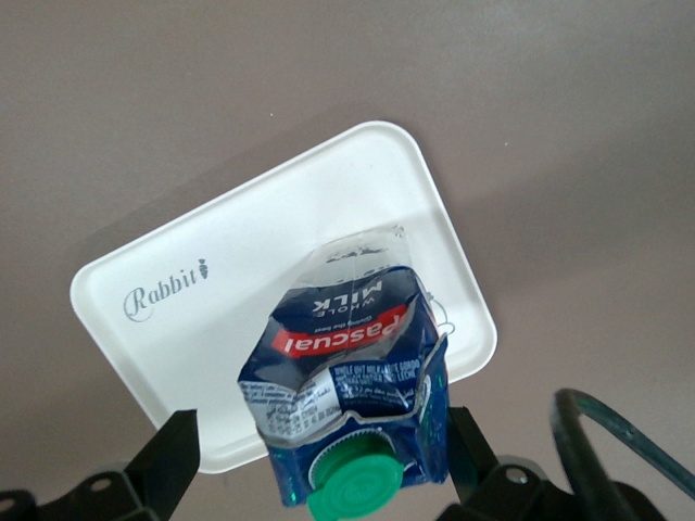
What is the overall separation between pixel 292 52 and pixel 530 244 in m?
0.23

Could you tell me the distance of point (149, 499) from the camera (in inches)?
4.46

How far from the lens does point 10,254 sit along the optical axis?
1.128 ft

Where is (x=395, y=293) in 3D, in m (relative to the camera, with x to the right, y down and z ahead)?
(0.021, 0.014, 0.193)

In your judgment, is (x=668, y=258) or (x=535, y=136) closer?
(x=535, y=136)

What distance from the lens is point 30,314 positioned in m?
0.36

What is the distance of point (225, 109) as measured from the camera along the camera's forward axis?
30.6 cm

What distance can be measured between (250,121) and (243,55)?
0.145 ft

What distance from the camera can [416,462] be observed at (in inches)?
5.72

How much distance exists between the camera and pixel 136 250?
1.099ft

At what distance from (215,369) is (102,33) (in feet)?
0.88

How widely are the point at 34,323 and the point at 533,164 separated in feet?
1.42

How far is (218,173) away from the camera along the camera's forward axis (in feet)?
1.05

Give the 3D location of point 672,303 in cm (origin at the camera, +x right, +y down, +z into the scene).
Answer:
(26.5, 3.4, 34.1)

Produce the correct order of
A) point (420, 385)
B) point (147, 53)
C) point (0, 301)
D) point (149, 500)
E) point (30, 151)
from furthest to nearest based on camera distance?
point (0, 301)
point (30, 151)
point (147, 53)
point (420, 385)
point (149, 500)

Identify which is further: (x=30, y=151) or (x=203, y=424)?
(x=203, y=424)

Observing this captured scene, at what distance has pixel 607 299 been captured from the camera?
0.34 meters

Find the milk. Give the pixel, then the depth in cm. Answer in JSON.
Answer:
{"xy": [353, 381], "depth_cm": 13.8}
